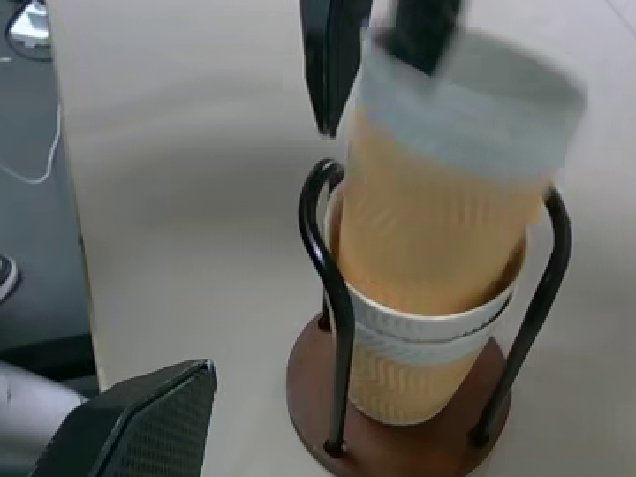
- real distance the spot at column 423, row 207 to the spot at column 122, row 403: 0.13 m
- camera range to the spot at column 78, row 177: 0.41 m
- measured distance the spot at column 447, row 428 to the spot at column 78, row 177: 0.25 m
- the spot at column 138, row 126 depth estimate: 0.43 m
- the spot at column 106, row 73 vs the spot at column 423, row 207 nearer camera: the spot at column 423, row 207
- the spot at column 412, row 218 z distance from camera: 0.20 m
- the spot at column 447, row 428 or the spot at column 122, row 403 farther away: the spot at column 447, row 428
